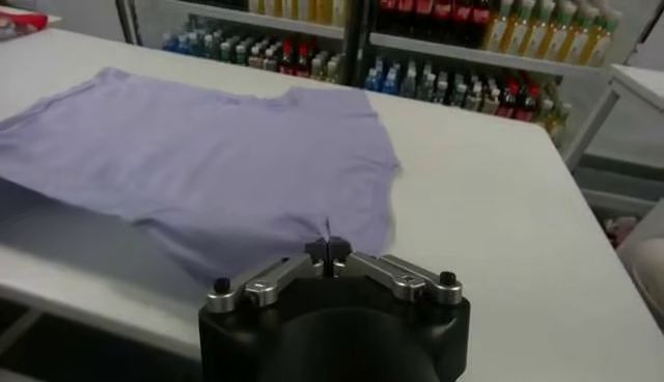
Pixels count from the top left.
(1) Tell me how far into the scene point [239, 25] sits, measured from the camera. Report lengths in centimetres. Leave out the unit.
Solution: 169.8
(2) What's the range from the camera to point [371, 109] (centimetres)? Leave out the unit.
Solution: 63.7
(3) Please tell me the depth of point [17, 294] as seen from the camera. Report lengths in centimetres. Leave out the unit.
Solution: 30.6
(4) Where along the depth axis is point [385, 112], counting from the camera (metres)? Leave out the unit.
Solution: 0.641
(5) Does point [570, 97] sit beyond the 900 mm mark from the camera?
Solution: Yes.
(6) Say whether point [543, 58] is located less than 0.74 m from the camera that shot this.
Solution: No.
